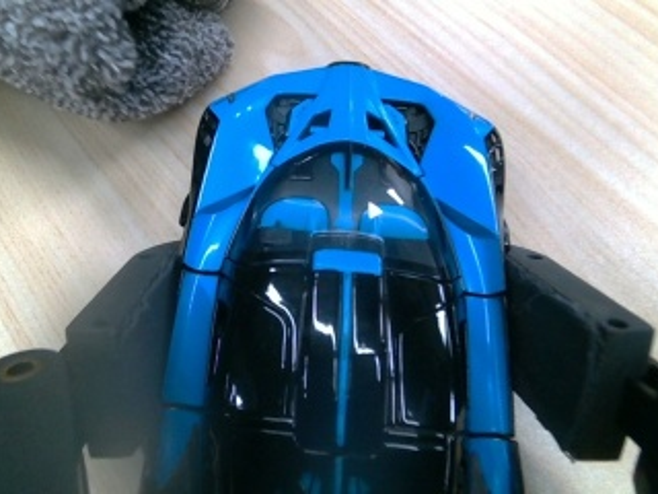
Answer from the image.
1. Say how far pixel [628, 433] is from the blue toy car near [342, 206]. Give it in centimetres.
5.8 cm.
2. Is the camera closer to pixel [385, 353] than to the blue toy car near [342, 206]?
Yep.
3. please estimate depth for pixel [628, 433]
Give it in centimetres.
6.6 cm.
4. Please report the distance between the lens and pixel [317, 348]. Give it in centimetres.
6.2 cm.
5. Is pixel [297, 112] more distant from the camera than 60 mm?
Yep.
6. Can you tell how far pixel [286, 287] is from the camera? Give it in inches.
2.6 in.
